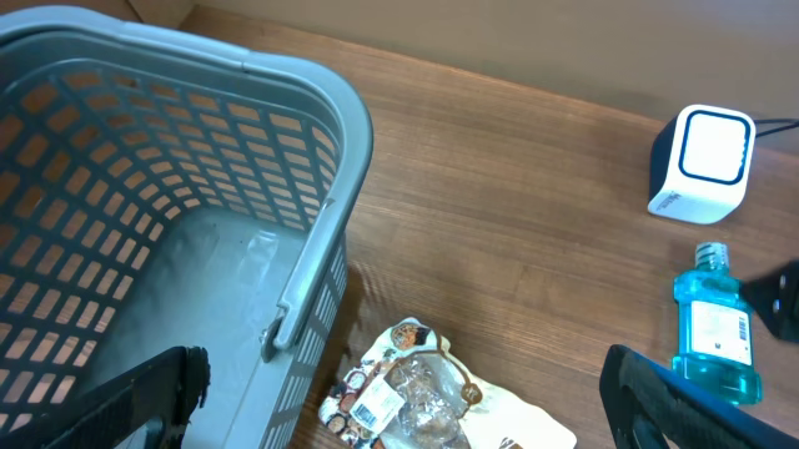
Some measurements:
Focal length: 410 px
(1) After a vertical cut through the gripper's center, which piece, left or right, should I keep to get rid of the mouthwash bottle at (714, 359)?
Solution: Left.
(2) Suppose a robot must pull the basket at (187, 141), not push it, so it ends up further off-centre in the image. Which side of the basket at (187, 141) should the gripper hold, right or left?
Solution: Left.
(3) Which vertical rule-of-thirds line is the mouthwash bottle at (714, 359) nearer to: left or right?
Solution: Right.
